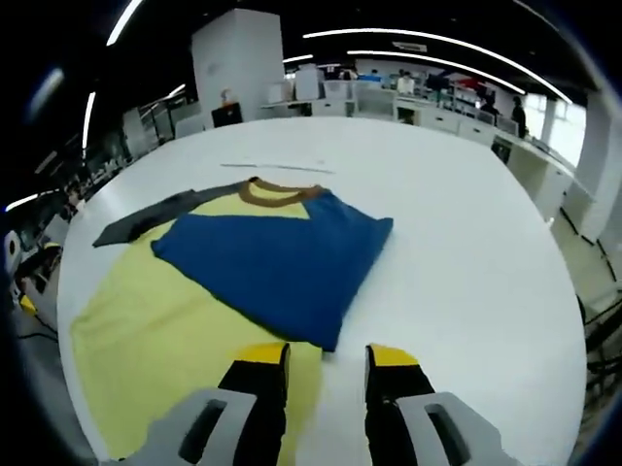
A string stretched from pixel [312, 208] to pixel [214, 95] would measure 3139 mm.
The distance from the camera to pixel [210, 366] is 122 mm.
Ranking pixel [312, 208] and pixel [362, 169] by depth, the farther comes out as pixel [362, 169].
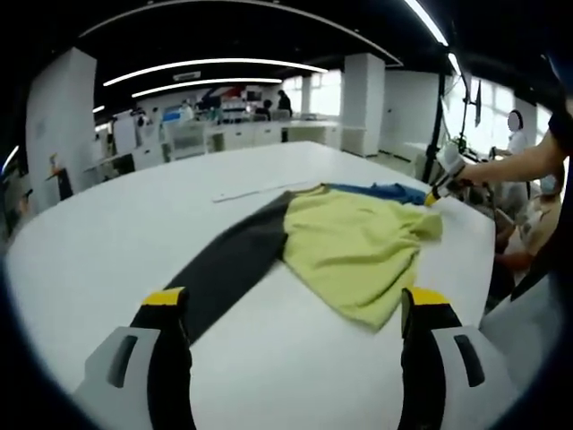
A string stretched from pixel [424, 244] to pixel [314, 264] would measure 242 mm.
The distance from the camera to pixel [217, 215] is 405 mm.
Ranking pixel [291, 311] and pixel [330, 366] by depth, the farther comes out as pixel [291, 311].
